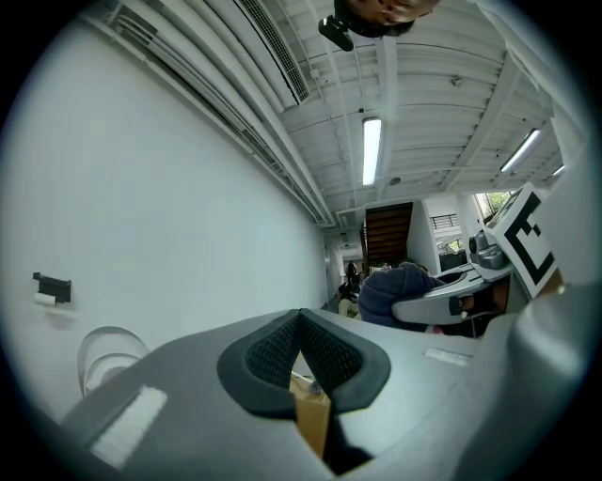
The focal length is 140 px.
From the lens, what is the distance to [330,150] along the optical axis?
69.25 inches

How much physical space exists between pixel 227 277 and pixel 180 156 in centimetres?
93.1

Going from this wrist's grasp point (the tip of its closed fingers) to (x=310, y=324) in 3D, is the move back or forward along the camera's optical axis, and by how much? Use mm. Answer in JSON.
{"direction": "back", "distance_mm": 21}

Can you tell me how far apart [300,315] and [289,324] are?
0.041 ft

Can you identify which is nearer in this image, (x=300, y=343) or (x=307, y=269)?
(x=300, y=343)

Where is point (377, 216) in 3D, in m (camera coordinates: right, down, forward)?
(2.020, -0.584, 3.378)

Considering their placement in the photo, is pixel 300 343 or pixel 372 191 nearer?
pixel 300 343

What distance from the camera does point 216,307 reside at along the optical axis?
2.799ft

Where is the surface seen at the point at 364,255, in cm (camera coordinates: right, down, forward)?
(201.1, 50.0, 415.4)

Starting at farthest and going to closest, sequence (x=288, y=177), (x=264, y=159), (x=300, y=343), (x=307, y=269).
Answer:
(x=307, y=269) > (x=288, y=177) > (x=264, y=159) > (x=300, y=343)

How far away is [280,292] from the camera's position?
5.479ft

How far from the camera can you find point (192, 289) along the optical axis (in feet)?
2.360

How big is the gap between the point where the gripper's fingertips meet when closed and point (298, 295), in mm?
2185

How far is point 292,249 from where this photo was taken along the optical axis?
2.147 m

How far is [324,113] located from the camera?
4.027ft

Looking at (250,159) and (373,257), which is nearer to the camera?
(250,159)

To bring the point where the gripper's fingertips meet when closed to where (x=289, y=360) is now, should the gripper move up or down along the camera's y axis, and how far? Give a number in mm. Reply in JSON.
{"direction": "down", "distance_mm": 32}

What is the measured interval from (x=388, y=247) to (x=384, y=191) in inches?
78.45

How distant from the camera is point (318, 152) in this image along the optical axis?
180.7 cm

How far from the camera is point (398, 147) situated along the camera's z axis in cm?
159.8

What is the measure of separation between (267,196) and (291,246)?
2.679 feet

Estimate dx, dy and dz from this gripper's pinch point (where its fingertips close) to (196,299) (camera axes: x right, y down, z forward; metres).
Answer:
(-0.654, 0.324, 0.621)

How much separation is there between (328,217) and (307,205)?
2.633 feet

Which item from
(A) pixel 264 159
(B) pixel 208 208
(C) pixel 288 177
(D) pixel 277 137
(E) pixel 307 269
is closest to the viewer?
(B) pixel 208 208

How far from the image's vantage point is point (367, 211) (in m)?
3.378

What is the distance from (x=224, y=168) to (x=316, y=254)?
2648 millimetres

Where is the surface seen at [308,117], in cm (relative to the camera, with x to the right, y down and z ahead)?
(9.4, -135.4, 129.4)
